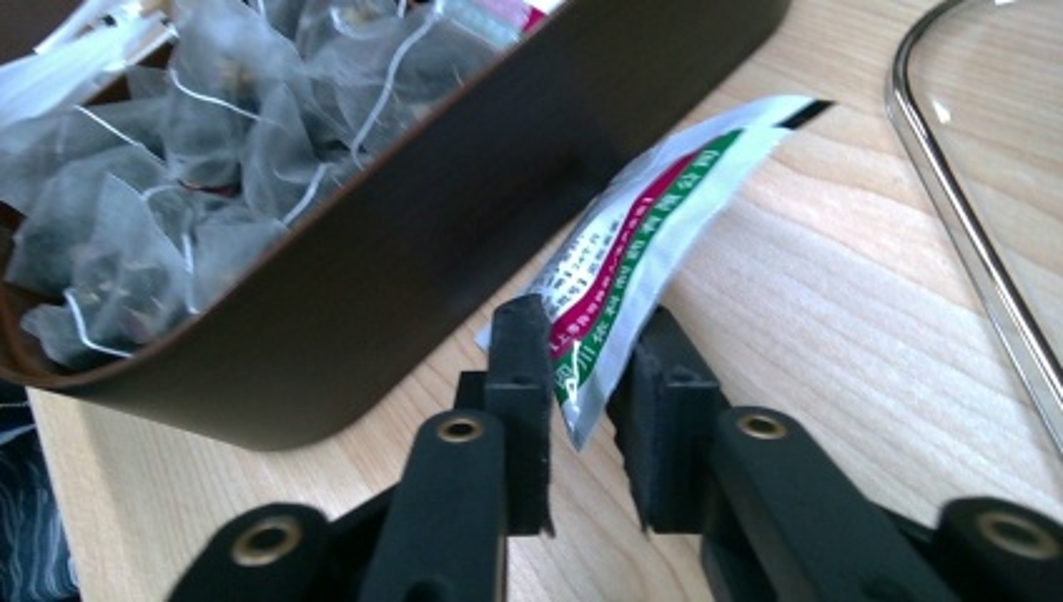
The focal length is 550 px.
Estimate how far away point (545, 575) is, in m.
0.124
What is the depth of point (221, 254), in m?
0.120
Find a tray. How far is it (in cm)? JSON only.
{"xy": [414, 264], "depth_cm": 13.0}
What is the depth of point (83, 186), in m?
0.144
